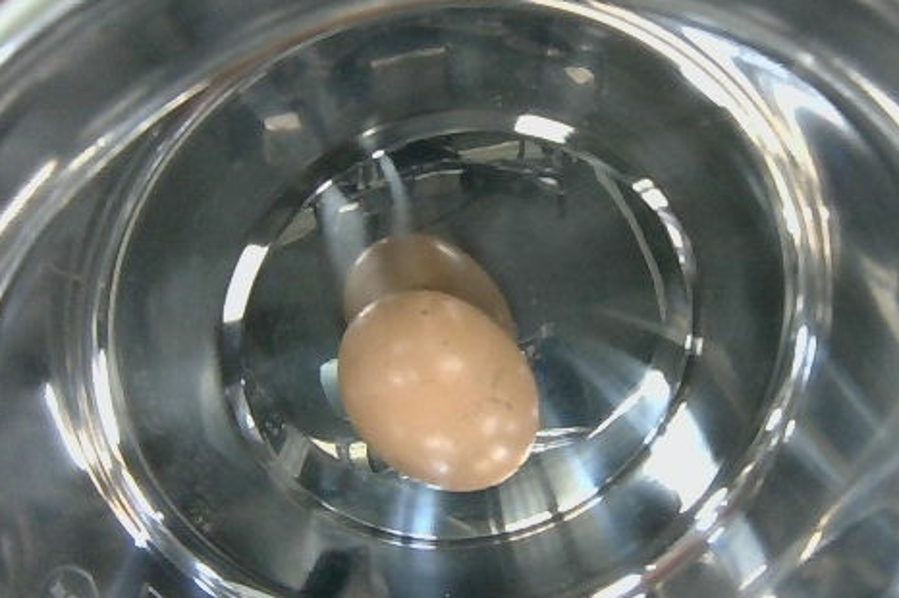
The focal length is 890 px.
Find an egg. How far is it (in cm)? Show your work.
Location: (436, 382)
Endpoints: (342, 341), (534, 437)
Span in the image = √((534 − 342)² + (437 − 341)²) = 215 px
Physical span ≈ 5.5 cm
Depth = focal length × physical span / span in the image = 890 × 5.5 / 215 = 22.8 cm
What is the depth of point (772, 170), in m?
0.232
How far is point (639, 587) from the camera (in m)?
0.271
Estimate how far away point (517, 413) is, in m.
0.228
